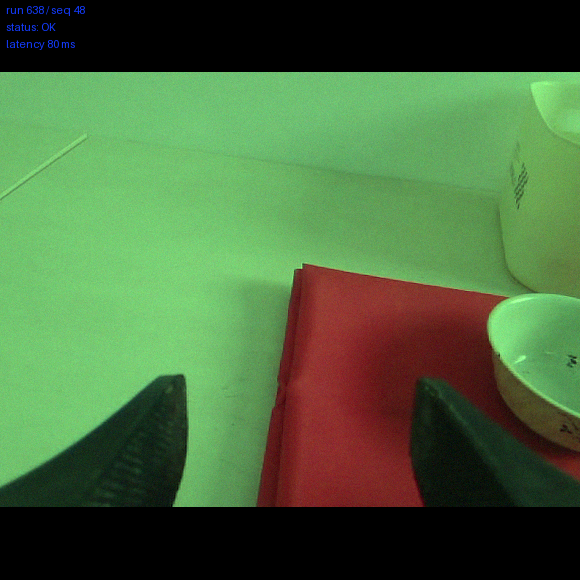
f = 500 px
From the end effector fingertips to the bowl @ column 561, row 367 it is 31.0 centimetres.
